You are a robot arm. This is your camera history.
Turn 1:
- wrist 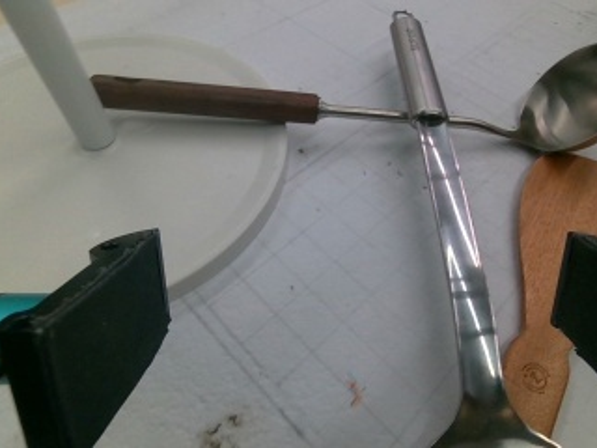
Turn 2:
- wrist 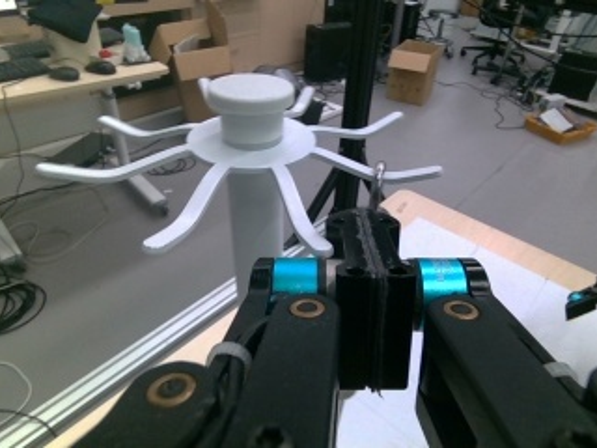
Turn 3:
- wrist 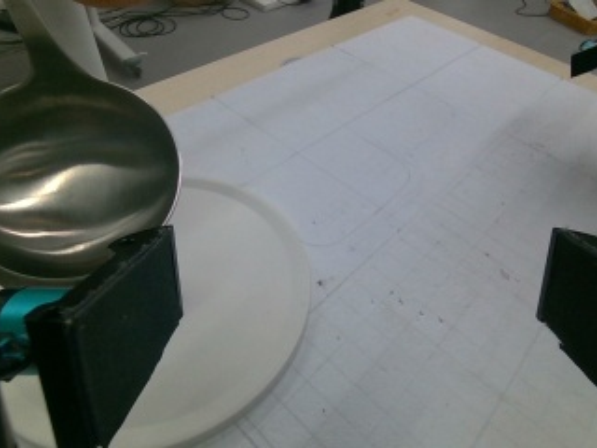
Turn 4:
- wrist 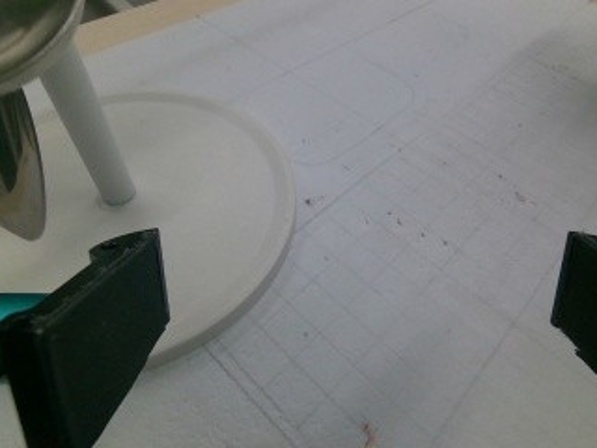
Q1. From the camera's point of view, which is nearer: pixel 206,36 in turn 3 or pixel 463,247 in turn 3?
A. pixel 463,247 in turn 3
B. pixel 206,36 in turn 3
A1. A. pixel 463,247 in turn 3

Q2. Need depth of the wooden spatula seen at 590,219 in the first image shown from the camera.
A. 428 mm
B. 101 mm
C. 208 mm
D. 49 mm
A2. C. 208 mm

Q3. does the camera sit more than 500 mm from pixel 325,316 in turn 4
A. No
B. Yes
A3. A. No

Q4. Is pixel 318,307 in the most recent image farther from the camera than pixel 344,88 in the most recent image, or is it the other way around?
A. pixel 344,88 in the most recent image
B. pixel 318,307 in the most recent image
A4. A. pixel 344,88 in the most recent image

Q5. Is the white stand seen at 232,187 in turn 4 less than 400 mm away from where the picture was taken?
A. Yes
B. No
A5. A. Yes

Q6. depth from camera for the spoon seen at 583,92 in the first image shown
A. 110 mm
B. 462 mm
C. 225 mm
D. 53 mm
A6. C. 225 mm

